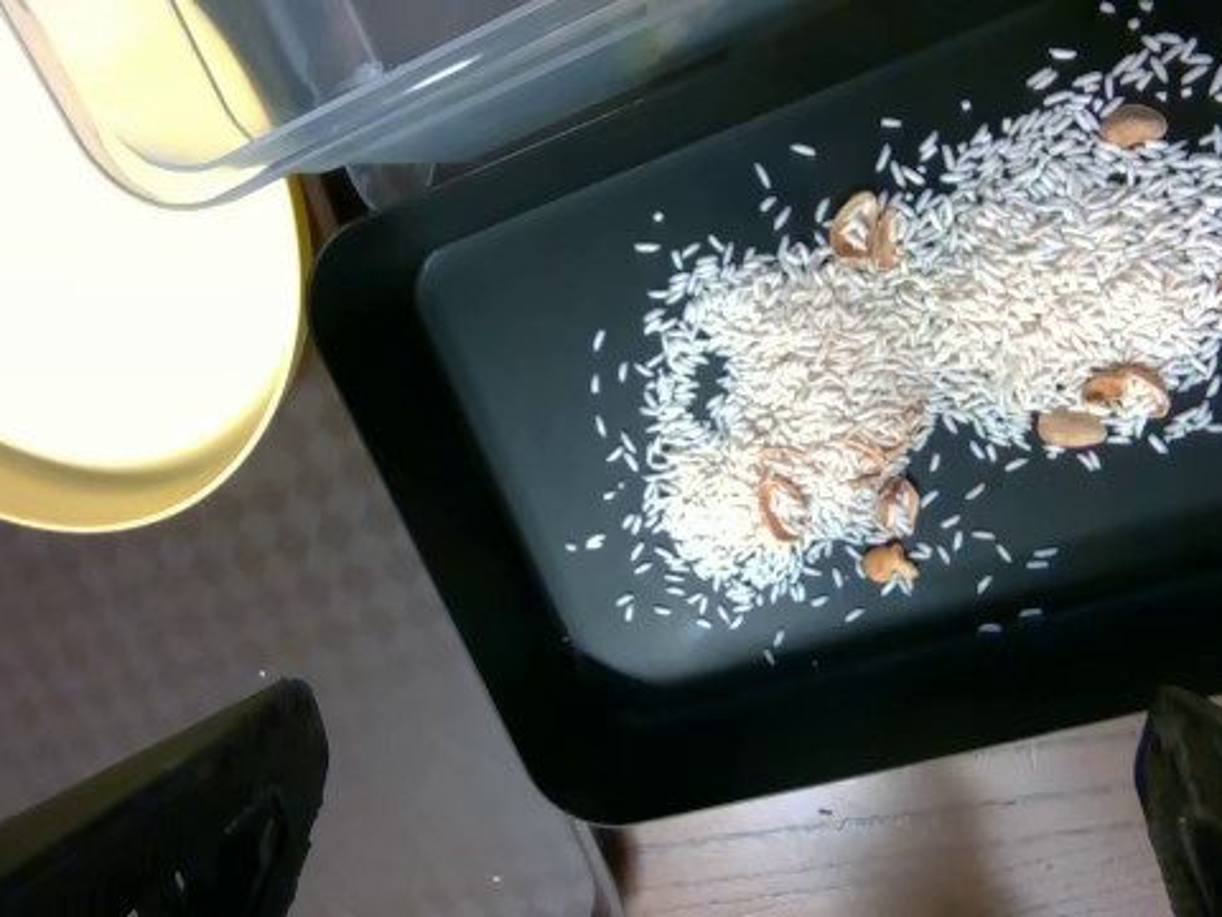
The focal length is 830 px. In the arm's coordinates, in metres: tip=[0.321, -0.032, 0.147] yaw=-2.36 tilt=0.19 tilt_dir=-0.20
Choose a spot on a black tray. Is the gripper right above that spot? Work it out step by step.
Black tray: pixel (487, 383)
Going straight down, the gripper lands at: (781, 435)
Offset right in the picture ≈ -0.090 m
Offset up in the picture ≈ 0.013 m
Picture right, in the arm's axes = (cos(yaw), sin(yaw)) = (cos(-2.36), sin(-2.36)) = (-0.710, -0.704)
Picture up, in the arm's axes = (-sin(yaw), cos(yaw)) = (0.704, -0.710)
Move = offset right × picture right + offset up × picture up = -0.090 × (-0.710, -0.704) + 0.013 × (0.704, -0.710) = (0.073, 0.054) m
Goal = tip + move = (0.321, -0.032) + (0.073, 0.054) = (0.394, 0.022) m
Distance to move = √(0.073² + 0.054²) = 0.091 m
Lined up (within 0.02 m)? 0.091 ≥ 0.02, so no
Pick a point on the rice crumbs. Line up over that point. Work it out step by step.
Rice crumbs: pixel (983, 332)
Going straight down, the gripper lands at: (781, 435)
Offset right in the picture ≈ 0.056 m
Offset up in the picture ≈ 0.031 m
Picture right, in the arm's axes = (cos(yaw), sin(yaw)) = (cos(-2.36), sin(-2.36)) = (-0.710, -0.704)
Picture up, in the arm's axes = (-sin(yaw), cos(yaw)) = (0.704, -0.710)
Move = offset right × picture right + offset up × picture up = 0.056 × (-0.710, -0.704) + 0.031 × (0.704, -0.710) = (-0.018, -0.061) m
Goal = tip + move = (0.321, -0.032) + (-0.018, -0.061) = (0.303, -0.093) m
Distance to move = √((-0.018)² + (-0.061)²) = 0.064 m
Lined up before moving (within 0.02 m)? 0.064 ≥ 0.02, so no
